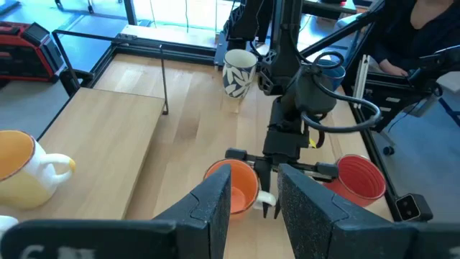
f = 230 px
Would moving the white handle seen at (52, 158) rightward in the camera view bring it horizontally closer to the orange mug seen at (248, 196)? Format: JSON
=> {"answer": "yes"}
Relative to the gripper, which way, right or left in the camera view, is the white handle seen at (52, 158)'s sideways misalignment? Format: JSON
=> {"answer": "left"}
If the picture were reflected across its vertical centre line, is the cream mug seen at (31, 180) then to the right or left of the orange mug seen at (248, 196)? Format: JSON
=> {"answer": "right"}
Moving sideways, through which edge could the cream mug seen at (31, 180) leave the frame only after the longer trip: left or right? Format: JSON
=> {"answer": "right"}
